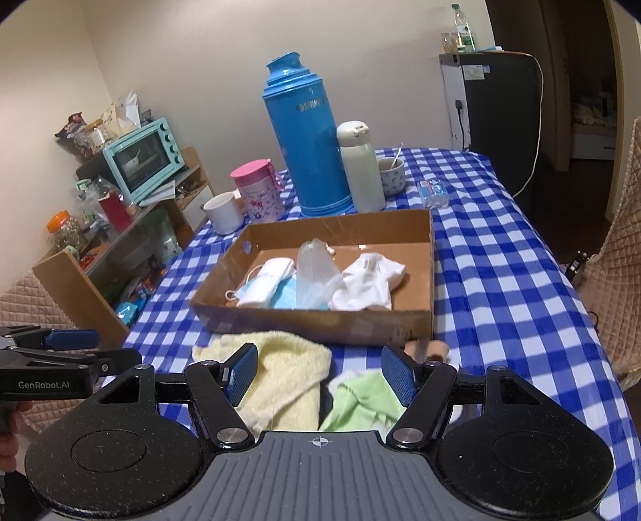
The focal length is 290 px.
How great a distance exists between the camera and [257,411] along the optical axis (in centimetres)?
27.1

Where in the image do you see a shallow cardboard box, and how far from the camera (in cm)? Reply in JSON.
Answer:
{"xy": [321, 323], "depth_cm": 34.6}

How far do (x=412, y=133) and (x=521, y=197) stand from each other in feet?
1.755

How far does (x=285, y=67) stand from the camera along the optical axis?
46.4cm

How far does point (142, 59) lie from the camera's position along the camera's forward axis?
3.290 ft

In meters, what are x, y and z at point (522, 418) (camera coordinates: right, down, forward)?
(0.049, 0.034, 0.054)

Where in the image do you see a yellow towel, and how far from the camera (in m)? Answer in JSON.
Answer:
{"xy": [281, 365], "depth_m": 0.314}

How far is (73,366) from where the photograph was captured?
0.421 feet

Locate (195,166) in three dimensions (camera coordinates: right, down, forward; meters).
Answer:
(-0.634, -0.563, 1.361)

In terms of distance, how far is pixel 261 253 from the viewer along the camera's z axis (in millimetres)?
583

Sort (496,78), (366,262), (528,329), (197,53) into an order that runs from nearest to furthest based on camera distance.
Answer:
(528,329) → (366,262) → (496,78) → (197,53)

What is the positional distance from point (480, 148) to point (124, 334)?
1380mm

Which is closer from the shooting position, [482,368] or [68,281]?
[482,368]

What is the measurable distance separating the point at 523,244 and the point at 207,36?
142.1 centimetres

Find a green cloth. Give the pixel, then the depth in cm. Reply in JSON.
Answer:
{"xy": [361, 401], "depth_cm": 26.4}

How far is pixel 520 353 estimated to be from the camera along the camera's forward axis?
0.919 ft

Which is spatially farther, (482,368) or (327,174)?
(327,174)

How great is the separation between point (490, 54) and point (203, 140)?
1296 millimetres

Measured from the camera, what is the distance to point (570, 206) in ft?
4.992

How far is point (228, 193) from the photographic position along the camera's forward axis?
0.705 m
